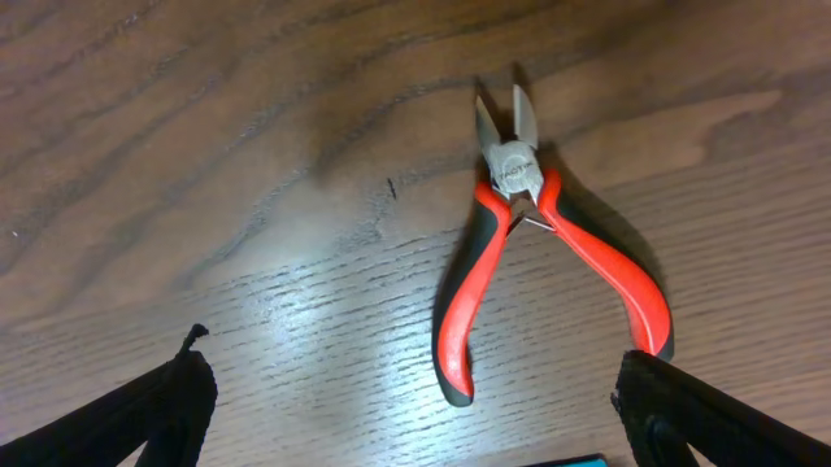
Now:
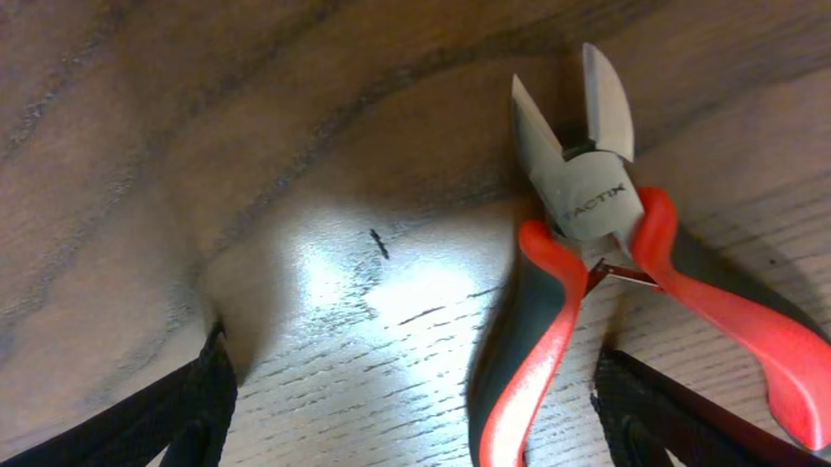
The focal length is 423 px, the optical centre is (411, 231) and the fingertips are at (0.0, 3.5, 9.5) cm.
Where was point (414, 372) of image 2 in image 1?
[400, 286]
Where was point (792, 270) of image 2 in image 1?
[639, 237]
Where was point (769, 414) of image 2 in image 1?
[632, 344]
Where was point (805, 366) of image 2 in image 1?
[644, 299]
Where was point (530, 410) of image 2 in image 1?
[472, 308]
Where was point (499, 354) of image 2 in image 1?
[457, 272]
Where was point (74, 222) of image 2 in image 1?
[208, 153]
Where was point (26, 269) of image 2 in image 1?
[168, 181]
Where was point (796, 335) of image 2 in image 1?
[640, 275]
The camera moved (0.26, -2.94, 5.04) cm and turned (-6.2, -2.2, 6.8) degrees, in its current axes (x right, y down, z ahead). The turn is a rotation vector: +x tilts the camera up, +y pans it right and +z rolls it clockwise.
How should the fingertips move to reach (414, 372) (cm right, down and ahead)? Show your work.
Match in image 1: (400, 286)
Lens distortion: small
With the camera's turn undone = (400, 286) rotated by (6.2, 2.2, -6.8) degrees = (420, 240)
Shift in y = 240 - 372 = -132 px
Pixels from centre = 240 - 231 = 9 px
Depth = (focal length * move down - pixels from centre * move ahead) / shift = (423 * (-2.94) - 9 * 5.04) / (-132) = (-1243.62 - 45.36) / (-132) = -1288.98 / (-132) = 9.8 cm
Right of the camera = (x - centre x) * depth / focal length = (414 - 411) * 9.8 / 423 = 0.1 cm
Down from the camera = (y - centre y) * depth / focal length = (372 - 231) * 9.8 / 423 = 3.3 cm
Offset = (right, down, depth) - fingertips = (0.1, 3.3, 9.8) - (0.0, 3.5, 9.5) = (0.1, -0.2, 0.3) cm
Would closing now pinch that exact spot? yes
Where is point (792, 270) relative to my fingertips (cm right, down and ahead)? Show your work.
Match in image 1: (639, 237)
Lens distortion: small
With the camera's turn undone = (639, 237) rotated by (6.2, 2.2, -6.8) degrees = (659, 162)
Shift in x = 659 - 792 = -133 px
Pixels from centre = 659 - 411 = 248 px
Depth = (focal length * move right - pixels from centre * move ahead) / shift = (423 * 0.26 - 248 * 5.04) / (-133) = (109.98 - 1249.92) / (-133) = -1139.94 / (-133) = 8.6 cm
Right of the camera = (x - centre x) * depth / focal length = (792 - 411) * 8.6 / 423 = 7.7 cm
Down from the camera = (y - centre y) * depth / focal length = (270 - 231) * 8.6 / 423 = 0.8 cm
Offset = (right, down, depth) - fingertips = (7.7, 0.8, 8.6) - (0.0, 3.5, 9.5) = (7.7, -2.7, -0.9) cm
Would closing now pinch that exact spot? no
